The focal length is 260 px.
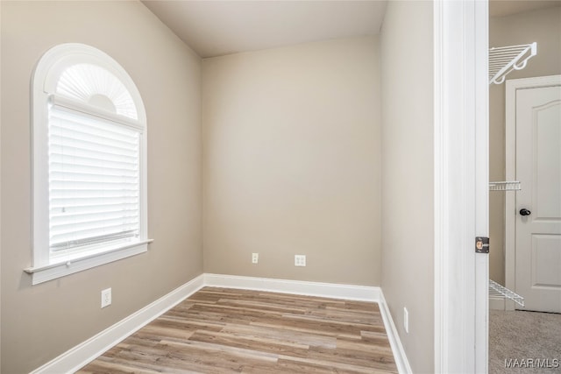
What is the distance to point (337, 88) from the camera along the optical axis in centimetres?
280

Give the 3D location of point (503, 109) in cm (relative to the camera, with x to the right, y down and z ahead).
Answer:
(212, -74, 245)

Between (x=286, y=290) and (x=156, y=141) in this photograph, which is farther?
(x=286, y=290)

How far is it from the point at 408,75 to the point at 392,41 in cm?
71

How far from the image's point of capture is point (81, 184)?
69.6 inches

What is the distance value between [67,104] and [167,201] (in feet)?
3.88

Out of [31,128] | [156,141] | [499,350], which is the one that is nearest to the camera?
[31,128]

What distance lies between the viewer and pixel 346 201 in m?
2.80

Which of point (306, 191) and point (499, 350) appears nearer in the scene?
point (499, 350)

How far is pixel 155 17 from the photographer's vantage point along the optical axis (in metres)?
2.44

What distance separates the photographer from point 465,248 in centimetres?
102

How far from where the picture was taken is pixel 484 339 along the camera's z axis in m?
1.02

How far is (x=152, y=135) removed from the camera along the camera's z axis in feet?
7.82

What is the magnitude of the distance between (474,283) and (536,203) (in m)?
2.13

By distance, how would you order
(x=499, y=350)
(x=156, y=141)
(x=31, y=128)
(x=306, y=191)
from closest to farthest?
1. (x=31, y=128)
2. (x=499, y=350)
3. (x=156, y=141)
4. (x=306, y=191)

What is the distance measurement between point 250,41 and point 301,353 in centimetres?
301

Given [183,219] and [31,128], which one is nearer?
[31,128]

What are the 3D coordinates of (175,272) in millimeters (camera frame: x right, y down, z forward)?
(-1102, 904, 2711)

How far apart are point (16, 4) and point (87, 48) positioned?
395 millimetres

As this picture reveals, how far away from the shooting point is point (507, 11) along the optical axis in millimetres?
2426

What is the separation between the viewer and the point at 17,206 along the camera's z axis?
142cm

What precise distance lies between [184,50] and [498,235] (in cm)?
378

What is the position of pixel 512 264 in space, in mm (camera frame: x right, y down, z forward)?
(2178, 733, 2420)
